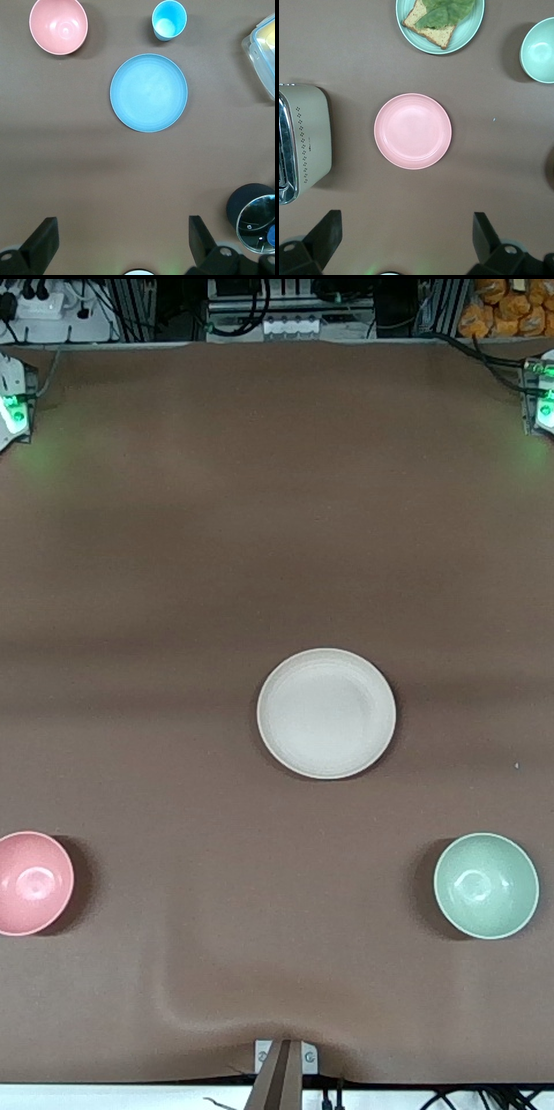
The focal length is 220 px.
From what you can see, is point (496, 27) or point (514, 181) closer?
point (496, 27)

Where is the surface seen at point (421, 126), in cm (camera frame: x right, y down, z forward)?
(1.3, -2.8, 58.5)

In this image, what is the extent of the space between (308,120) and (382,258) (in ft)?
1.545

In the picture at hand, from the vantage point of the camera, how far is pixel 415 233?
25.76 inches

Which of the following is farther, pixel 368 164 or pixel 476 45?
pixel 368 164

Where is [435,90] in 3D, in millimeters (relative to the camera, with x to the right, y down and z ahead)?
(47, -119, 562)

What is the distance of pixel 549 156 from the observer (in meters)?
0.570

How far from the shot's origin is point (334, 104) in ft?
1.944

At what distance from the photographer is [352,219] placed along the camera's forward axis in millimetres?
664

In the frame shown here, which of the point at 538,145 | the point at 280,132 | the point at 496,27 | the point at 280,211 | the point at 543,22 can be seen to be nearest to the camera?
the point at 280,132

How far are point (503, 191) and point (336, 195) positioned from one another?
0.472 m

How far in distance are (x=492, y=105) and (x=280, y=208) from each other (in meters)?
0.682

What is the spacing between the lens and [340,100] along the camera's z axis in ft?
1.931

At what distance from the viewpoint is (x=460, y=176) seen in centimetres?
60.5

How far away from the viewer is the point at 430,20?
1.623 feet

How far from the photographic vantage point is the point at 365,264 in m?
0.695

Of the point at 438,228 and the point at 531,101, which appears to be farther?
the point at 438,228

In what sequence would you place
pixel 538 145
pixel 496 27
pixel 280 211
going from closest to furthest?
pixel 496 27 < pixel 538 145 < pixel 280 211

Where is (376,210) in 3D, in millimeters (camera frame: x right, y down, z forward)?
(-118, 212, 650)

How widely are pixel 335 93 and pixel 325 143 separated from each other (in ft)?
0.435

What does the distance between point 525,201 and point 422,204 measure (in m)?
0.284

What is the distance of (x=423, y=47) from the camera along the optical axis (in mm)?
531

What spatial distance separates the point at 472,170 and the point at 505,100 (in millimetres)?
199
